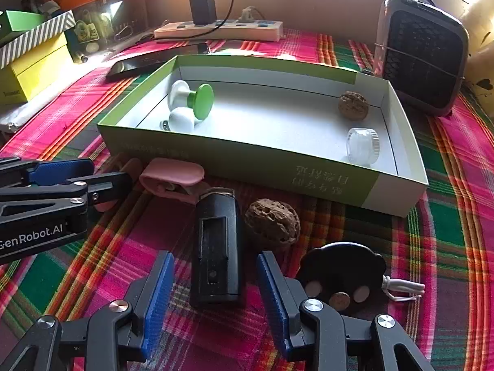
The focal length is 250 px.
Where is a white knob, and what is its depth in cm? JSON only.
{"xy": [181, 118], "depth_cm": 19.3}
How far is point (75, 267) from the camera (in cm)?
14.4
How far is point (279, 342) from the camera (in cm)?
7.1
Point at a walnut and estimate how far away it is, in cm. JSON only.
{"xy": [272, 222], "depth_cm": 12.1}
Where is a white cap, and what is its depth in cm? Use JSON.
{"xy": [362, 142], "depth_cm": 15.4}
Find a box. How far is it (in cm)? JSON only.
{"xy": [274, 127], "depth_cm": 20.6}
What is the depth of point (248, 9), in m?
0.382
